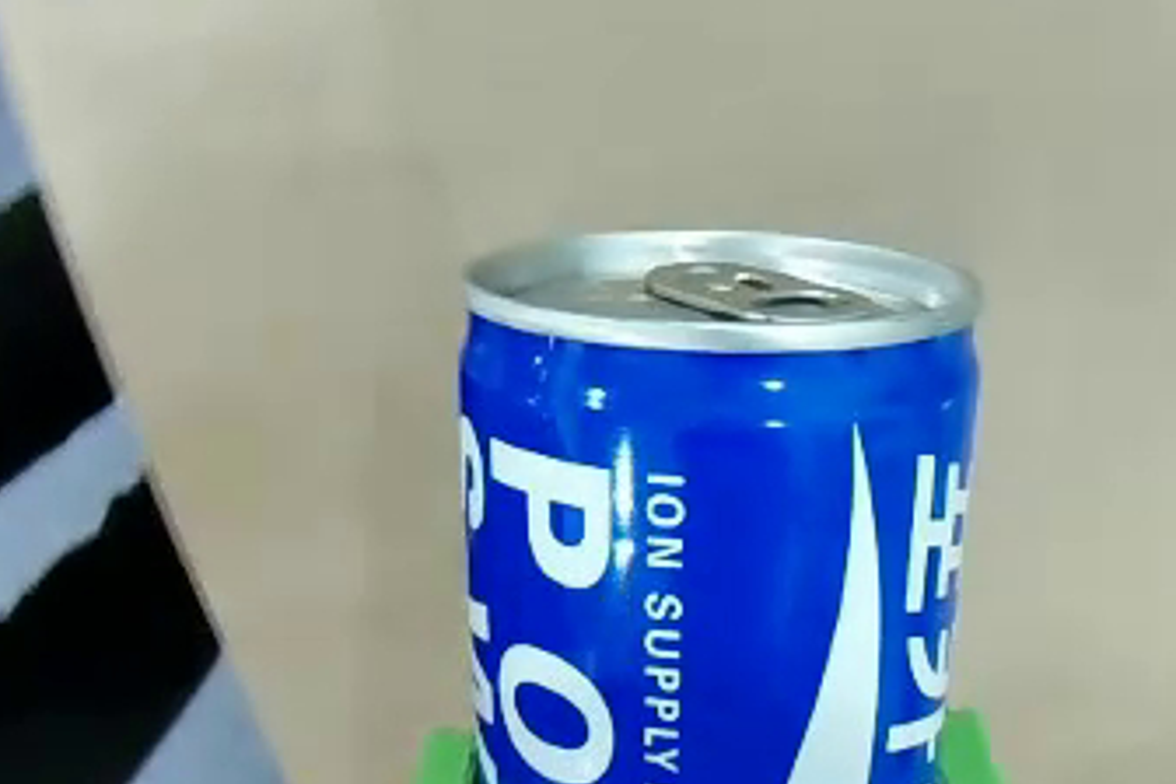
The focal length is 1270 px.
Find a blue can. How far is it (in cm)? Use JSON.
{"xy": [715, 425], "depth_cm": 10.3}
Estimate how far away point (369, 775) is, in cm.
43.8
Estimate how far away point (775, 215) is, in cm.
36.5
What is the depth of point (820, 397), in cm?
10.4
